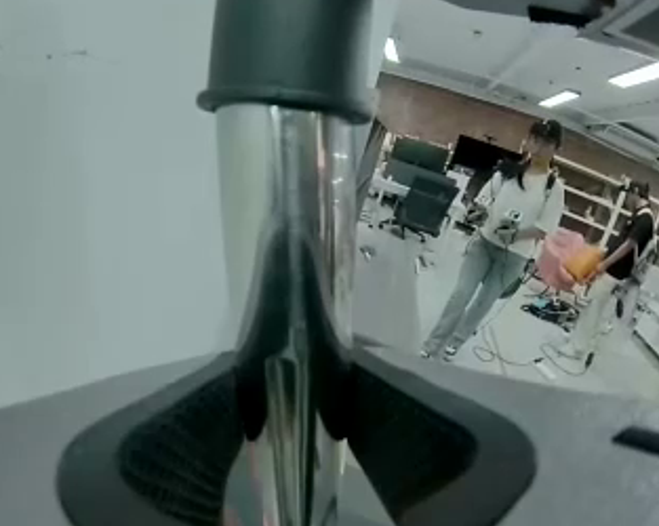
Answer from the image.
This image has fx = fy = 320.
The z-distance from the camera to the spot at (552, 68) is 11.1 ft.
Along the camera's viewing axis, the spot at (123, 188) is 1.1 ft out.
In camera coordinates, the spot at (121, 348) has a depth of 1.4 ft.
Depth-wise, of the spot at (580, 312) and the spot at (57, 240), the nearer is the spot at (57, 240).
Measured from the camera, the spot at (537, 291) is 12.8 ft away.
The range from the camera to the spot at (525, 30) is 8.6 ft.
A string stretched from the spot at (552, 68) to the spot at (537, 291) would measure 9.9 ft.
